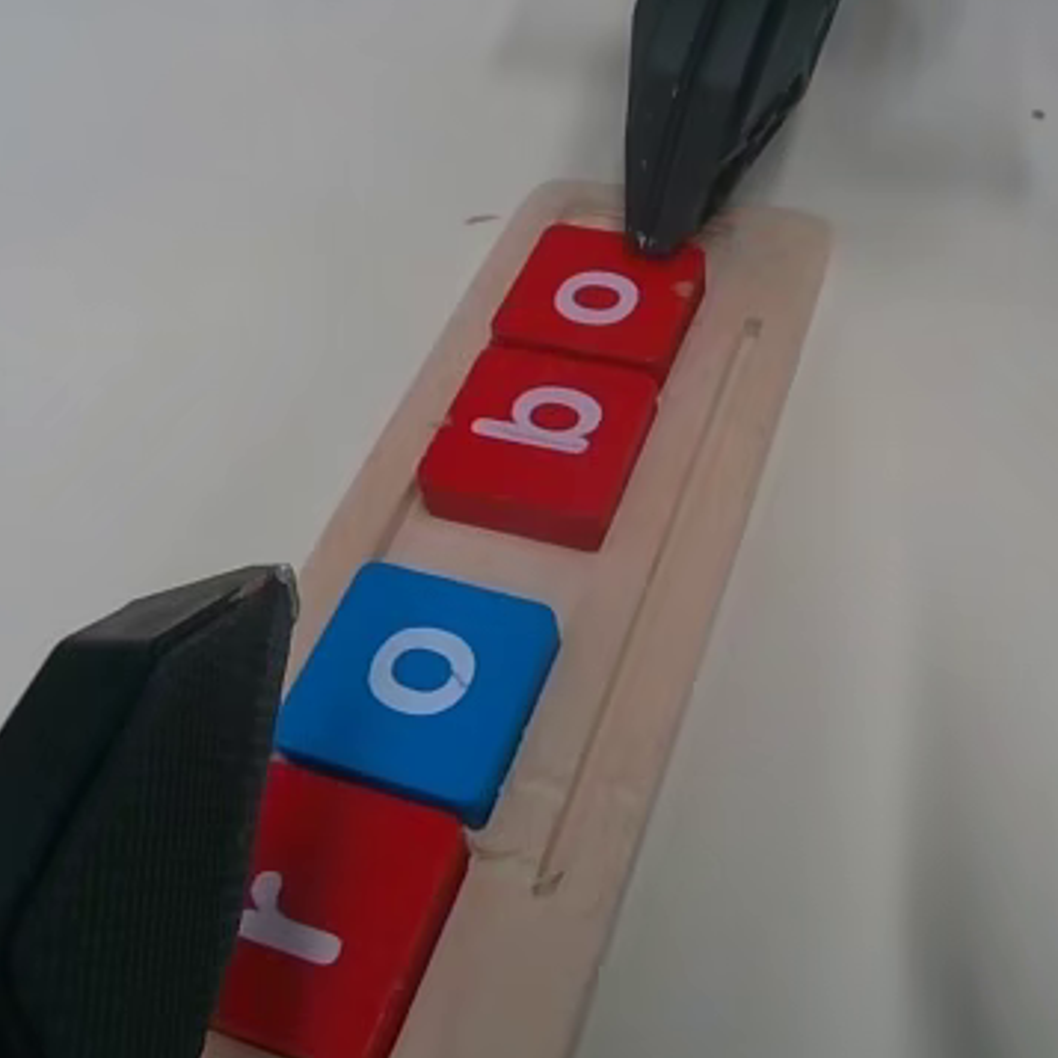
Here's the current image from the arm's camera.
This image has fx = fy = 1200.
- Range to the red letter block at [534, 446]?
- Roughly 7.1 inches from the viewpoint.
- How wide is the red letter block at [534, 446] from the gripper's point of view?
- 1.2 inches wide.
